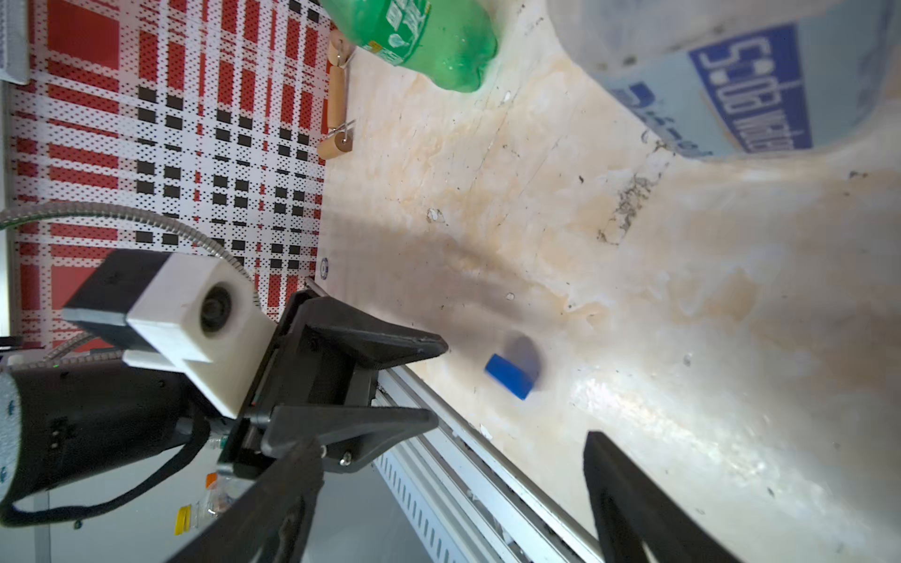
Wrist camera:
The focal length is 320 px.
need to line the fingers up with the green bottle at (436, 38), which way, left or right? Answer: left
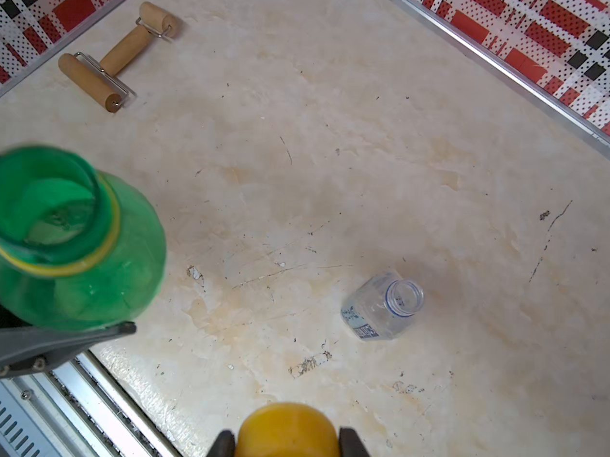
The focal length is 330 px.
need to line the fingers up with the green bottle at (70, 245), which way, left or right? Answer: left
